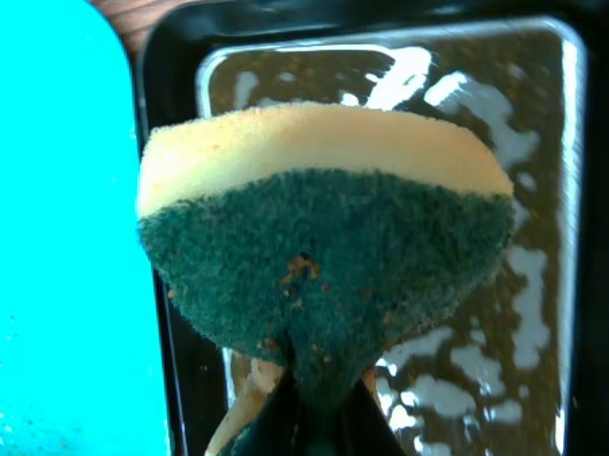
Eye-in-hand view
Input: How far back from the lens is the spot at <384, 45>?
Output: Somewhere near 19.2 centimetres.
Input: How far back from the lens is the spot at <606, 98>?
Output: Somewhere near 17.6 centimetres.
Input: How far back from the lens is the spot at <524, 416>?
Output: Somewhere near 21.0 centimetres.
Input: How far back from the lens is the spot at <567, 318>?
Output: Somewhere near 19.9 centimetres.
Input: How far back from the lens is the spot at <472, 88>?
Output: Somewhere near 18.9 centimetres.
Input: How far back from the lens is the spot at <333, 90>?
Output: Somewhere near 20.0 centimetres.
